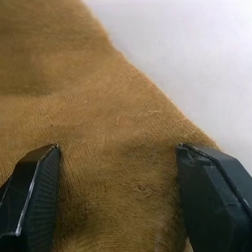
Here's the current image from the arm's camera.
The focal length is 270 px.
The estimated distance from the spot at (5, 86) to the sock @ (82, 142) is 1.8 in.
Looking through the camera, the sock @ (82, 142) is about 4.0 in away.
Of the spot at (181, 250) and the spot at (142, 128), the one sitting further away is the spot at (142, 128).
